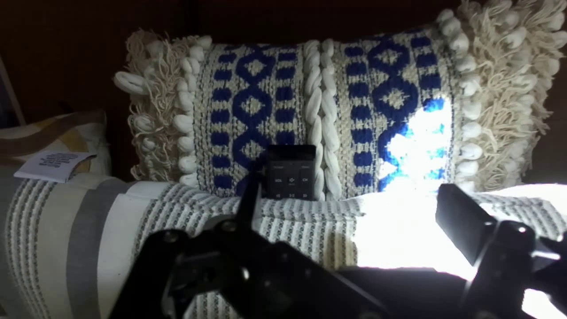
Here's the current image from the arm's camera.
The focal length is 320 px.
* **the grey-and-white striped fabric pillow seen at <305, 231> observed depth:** 22 centimeters
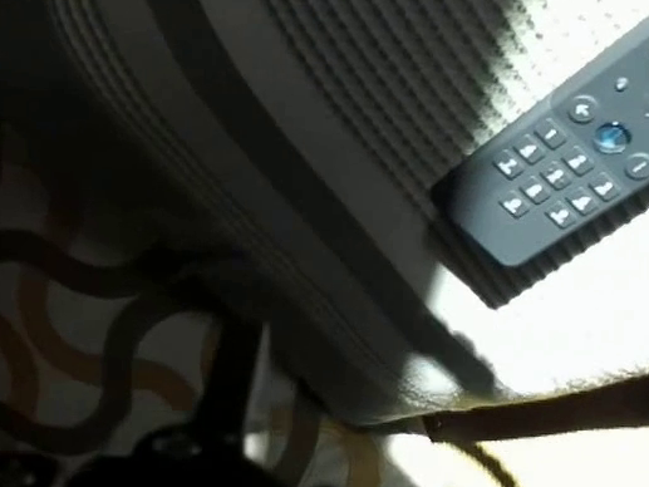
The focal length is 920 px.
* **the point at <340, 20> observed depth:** 30 centimeters
